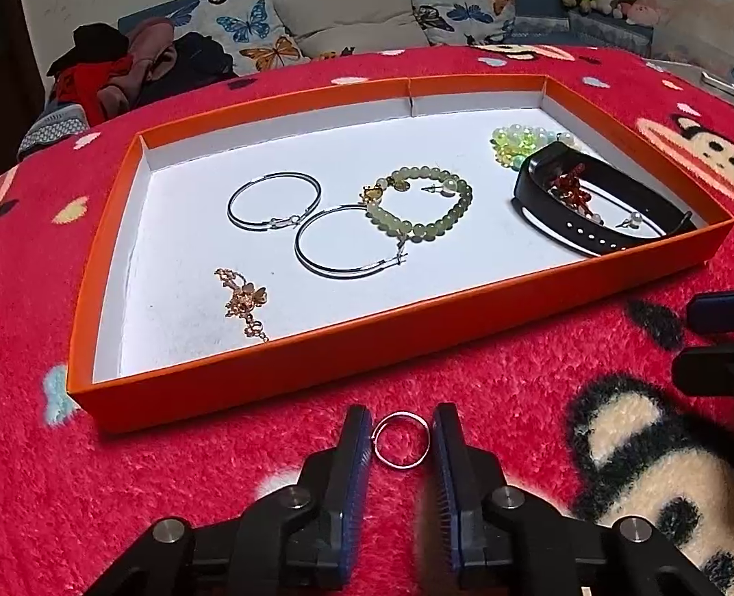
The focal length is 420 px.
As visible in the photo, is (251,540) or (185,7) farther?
(185,7)

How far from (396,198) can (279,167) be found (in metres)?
0.075

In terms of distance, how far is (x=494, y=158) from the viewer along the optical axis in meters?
0.234

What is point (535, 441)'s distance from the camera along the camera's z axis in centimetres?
12.2

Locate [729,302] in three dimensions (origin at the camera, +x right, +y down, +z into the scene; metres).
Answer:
(0.154, 0.001, 0.131)

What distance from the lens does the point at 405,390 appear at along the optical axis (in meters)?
0.138

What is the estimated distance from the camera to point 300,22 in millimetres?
1396

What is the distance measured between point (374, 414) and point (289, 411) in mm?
28

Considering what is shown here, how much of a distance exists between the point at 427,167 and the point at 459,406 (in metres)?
0.136

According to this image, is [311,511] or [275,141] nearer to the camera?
[311,511]

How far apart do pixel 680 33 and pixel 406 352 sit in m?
2.165

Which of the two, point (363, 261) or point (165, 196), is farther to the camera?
point (165, 196)

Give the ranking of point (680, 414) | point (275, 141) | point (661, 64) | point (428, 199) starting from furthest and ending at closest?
1. point (661, 64)
2. point (275, 141)
3. point (428, 199)
4. point (680, 414)

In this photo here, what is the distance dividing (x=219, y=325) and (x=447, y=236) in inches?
4.18

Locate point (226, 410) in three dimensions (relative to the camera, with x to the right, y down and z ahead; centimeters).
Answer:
(-4.9, 3.8, 13.6)

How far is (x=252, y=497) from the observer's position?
4.53 inches

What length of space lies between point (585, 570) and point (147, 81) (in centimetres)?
151.2

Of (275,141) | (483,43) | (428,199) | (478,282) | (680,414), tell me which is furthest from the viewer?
(483,43)

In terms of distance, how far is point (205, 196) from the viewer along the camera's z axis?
0.720 ft

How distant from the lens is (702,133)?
0.948ft

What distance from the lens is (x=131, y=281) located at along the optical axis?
178 millimetres

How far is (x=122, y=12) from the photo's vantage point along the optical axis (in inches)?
49.51

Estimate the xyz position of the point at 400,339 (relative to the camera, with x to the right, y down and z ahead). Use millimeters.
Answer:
(11, 13, 131)
